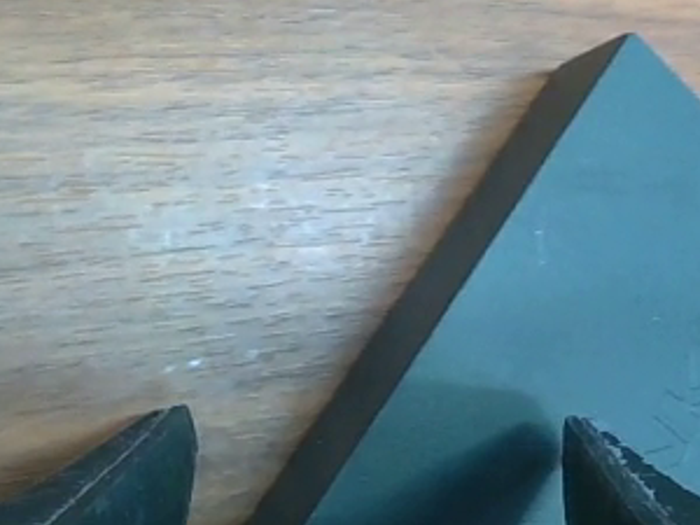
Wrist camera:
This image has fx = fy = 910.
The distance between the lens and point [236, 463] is 160 millimetres.
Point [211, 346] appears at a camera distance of 160 millimetres.
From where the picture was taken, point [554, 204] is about 157 millimetres away.
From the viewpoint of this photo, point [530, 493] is 151 millimetres away.
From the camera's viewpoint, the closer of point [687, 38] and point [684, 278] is point [684, 278].
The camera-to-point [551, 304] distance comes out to 155 millimetres.
